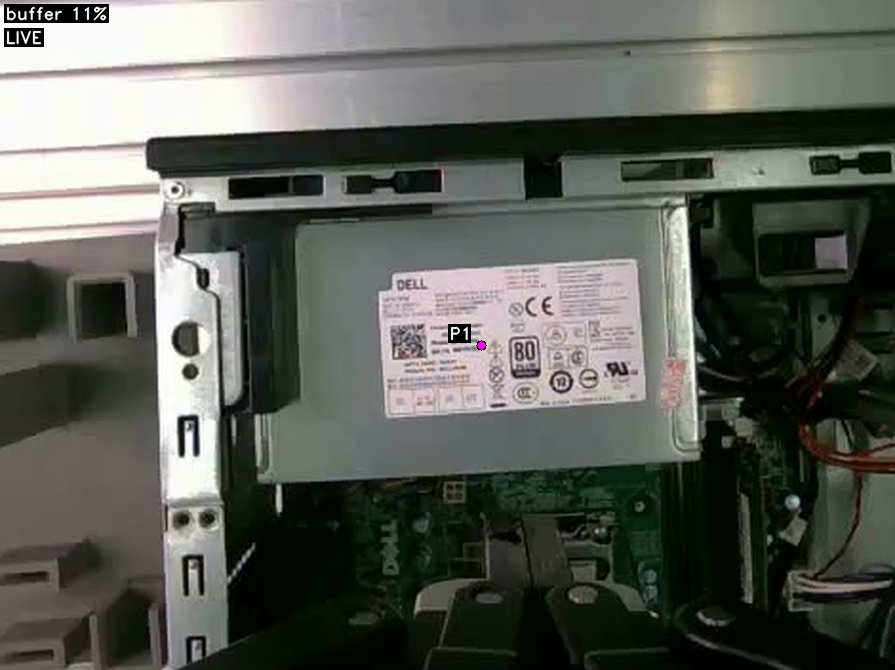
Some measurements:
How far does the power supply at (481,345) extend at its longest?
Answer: 4.6 in.
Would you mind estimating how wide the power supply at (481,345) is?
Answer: 3.0 in.
